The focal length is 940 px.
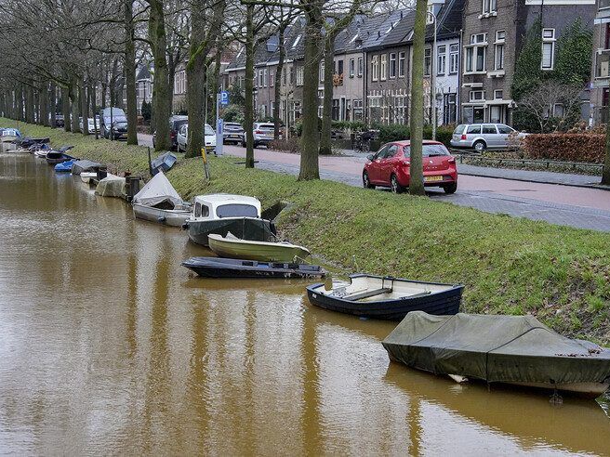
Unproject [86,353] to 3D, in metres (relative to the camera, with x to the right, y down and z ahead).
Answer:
(-3.25, 1.86, 13.92)

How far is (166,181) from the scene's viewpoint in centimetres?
2892

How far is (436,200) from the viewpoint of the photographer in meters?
24.1

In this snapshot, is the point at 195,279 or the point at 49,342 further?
the point at 195,279

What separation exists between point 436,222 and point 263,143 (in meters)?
40.1

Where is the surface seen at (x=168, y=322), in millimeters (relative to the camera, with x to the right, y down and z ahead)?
(-2305, 1597, 15824)

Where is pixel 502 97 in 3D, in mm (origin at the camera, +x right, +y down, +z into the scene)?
(11902, -7870, 56515)

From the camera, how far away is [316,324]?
15737 millimetres

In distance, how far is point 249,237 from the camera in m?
21.6

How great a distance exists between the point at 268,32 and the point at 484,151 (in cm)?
1293

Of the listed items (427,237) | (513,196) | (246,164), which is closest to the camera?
(427,237)

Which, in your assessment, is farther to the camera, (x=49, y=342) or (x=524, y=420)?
(x=49, y=342)

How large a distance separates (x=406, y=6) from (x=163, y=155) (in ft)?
43.9

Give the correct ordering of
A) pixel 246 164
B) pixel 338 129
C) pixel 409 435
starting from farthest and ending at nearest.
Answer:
1. pixel 338 129
2. pixel 246 164
3. pixel 409 435

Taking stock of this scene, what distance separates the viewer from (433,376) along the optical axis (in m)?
12.6

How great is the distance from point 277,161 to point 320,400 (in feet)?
103

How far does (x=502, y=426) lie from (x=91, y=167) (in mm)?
35257

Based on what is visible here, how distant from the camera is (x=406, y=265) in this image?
1796cm

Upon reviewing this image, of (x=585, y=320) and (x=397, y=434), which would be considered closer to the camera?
(x=397, y=434)

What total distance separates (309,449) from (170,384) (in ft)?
9.50

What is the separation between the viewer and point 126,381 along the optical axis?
12.5 m

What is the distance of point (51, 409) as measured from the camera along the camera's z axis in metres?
11.3

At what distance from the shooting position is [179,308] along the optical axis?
1693 cm
